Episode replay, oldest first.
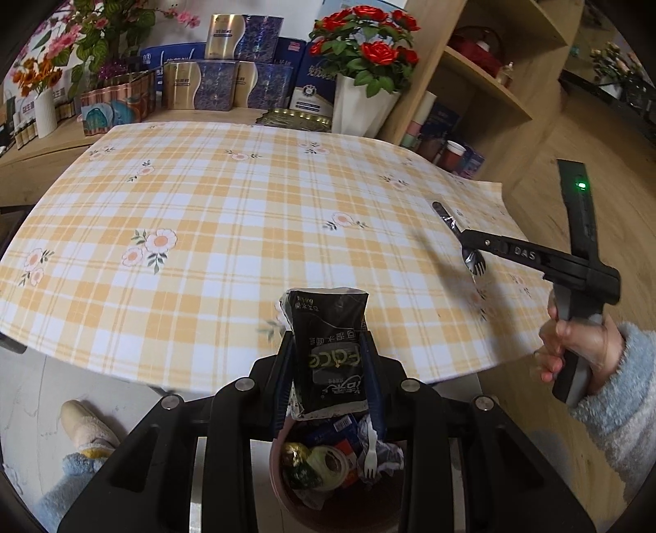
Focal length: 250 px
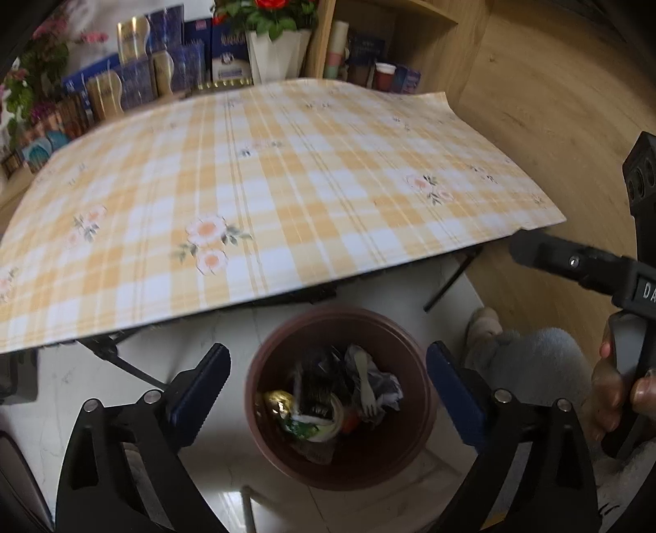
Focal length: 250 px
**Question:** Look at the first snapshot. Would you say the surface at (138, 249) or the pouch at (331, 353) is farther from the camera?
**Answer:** surface at (138, 249)

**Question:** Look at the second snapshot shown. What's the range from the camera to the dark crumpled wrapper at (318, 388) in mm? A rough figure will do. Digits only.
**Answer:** 376

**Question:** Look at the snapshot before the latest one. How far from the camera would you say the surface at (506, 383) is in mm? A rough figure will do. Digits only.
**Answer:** 685

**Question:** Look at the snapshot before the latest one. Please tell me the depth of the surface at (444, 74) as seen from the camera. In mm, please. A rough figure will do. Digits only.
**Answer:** 666

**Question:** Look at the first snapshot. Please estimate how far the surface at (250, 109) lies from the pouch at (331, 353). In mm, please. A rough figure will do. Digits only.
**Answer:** 815

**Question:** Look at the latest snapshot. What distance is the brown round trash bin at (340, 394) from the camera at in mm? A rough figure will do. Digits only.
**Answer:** 378

